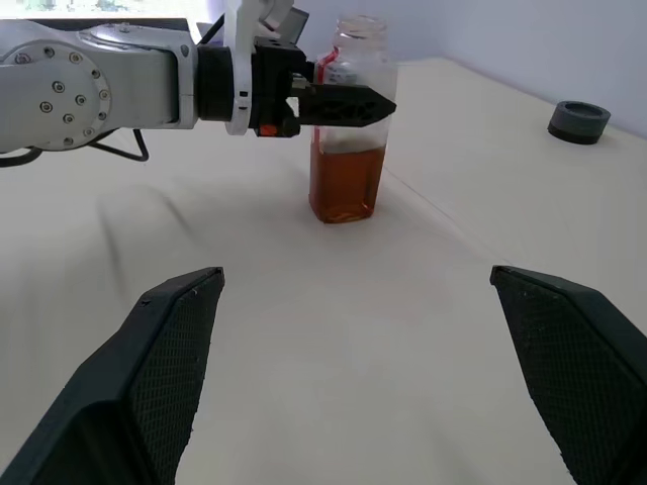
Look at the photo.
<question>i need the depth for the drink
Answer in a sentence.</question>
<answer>Along the camera's viewing axis, the drink is 33.3 cm out.</answer>
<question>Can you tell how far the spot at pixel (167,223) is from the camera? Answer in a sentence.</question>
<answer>The camera depth at the spot at pixel (167,223) is 34.1 cm.</answer>
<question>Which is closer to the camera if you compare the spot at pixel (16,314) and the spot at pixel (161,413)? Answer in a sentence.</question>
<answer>Checking the spot at pixel (16,314) against the spot at pixel (161,413), the one with less depth is the spot at pixel (161,413).</answer>
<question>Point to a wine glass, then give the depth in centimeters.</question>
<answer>I can't find the wine glass in this picture.</answer>
